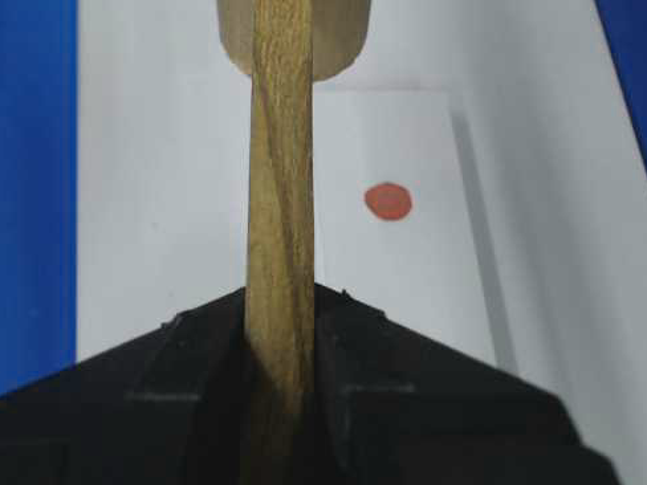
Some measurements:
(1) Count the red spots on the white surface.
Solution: There is one red spot on the white surface.
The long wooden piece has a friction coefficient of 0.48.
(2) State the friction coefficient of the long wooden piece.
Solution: The friction coefficient of the long wooden piece is 0.48.
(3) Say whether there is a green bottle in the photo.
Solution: No, there is no green bottle in the photo.
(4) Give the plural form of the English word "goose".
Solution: The plural of "goose" is "geese".
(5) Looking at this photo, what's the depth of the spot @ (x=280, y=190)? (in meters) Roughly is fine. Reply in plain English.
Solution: The camera is 0.13 m from the spot @ (x=280, y=190).
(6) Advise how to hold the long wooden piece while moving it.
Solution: Grip it firmly and move slowly.
